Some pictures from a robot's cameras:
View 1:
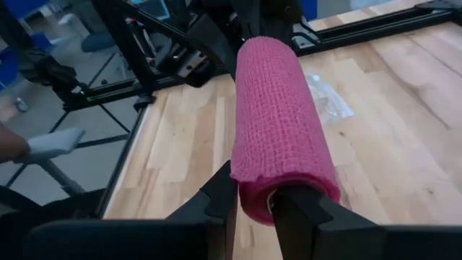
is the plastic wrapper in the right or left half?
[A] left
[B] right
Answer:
[B] right
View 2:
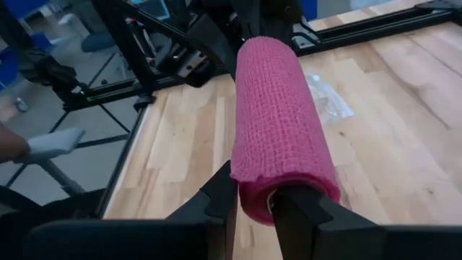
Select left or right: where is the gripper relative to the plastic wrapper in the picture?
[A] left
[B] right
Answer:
[A] left
